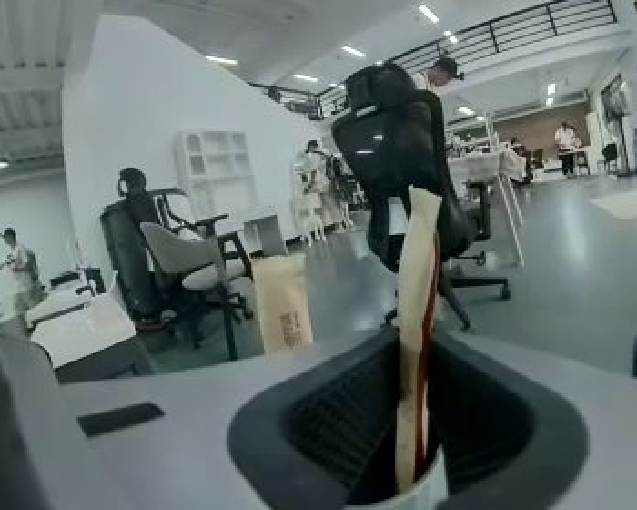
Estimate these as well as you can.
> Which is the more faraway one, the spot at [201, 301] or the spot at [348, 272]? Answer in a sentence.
Of the spot at [201, 301] and the spot at [348, 272], the one farther from the camera is the spot at [348, 272].
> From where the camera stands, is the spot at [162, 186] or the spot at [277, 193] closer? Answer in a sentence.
From the camera's viewpoint, the closer of the spot at [162, 186] and the spot at [277, 193] is the spot at [162, 186].
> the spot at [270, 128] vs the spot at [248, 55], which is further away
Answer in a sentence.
Between the spot at [270, 128] and the spot at [248, 55], the greater distance from the camera belongs to the spot at [248, 55].
